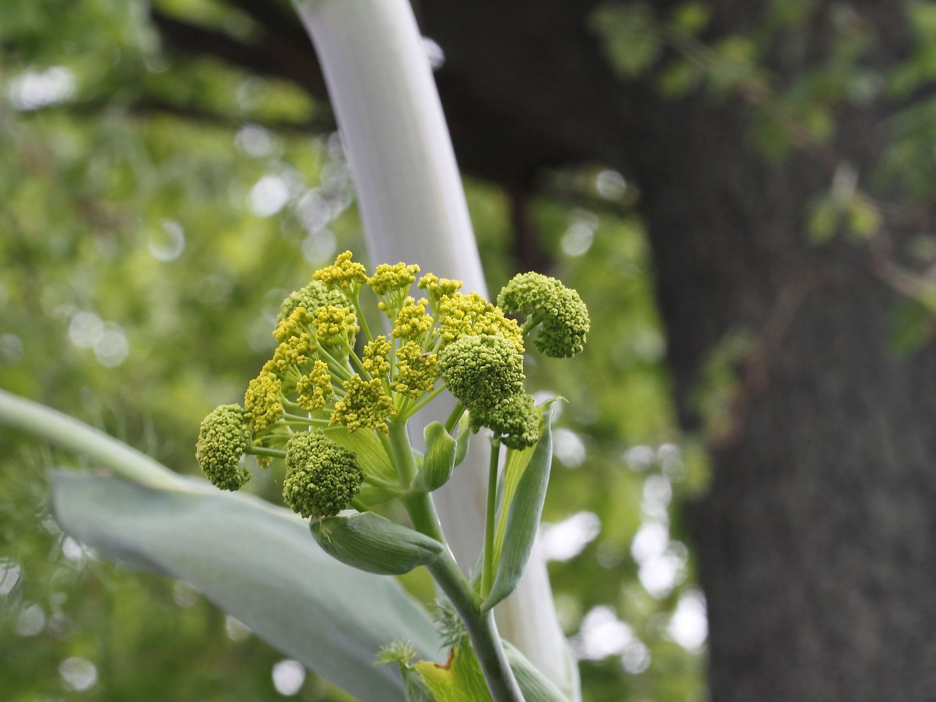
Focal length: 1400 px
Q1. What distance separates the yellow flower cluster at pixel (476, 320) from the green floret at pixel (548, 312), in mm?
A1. 25 mm.

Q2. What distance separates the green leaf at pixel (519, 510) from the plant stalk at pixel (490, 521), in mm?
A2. 9 mm.

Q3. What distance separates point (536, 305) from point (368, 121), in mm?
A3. 129 mm.

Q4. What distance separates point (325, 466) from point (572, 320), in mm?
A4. 80 mm.

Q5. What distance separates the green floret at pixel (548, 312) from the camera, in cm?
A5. 36.6 cm.

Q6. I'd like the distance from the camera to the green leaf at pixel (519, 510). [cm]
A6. 35.0 cm.

